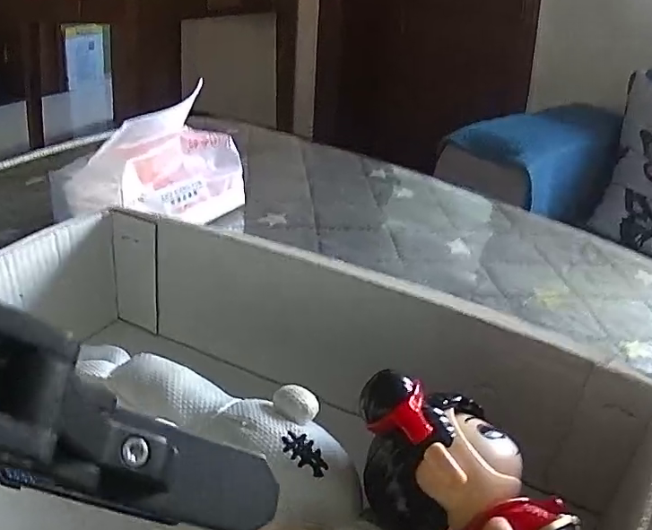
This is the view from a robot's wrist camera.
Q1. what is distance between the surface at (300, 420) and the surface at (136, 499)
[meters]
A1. ~0.106 meters.

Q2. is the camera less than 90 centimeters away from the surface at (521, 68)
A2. Nope.

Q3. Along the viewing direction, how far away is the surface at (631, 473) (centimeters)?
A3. ~21.0 centimeters.

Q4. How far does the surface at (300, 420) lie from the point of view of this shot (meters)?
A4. ~0.213 meters.

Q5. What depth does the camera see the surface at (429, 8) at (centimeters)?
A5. ~221.2 centimeters.

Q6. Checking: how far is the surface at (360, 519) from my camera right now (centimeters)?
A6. ~20.3 centimeters.

